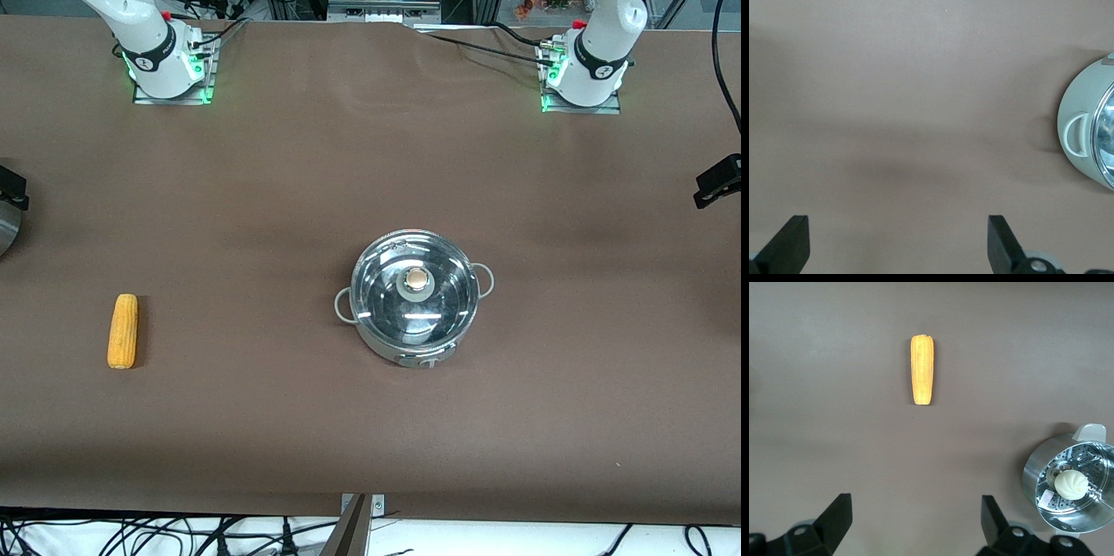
Operator: Please give the horizontal and the vertical move that line up the jaws with the pot located at (1077, 111). Measure in inches. Just the number. Positive means right and up.
Robot: (10.8, 1.0)
Operator: Looking at this photo, what's the depth of the pot located at (1077, 111)? Measure in inches. Just the number.
Robot: 19.8
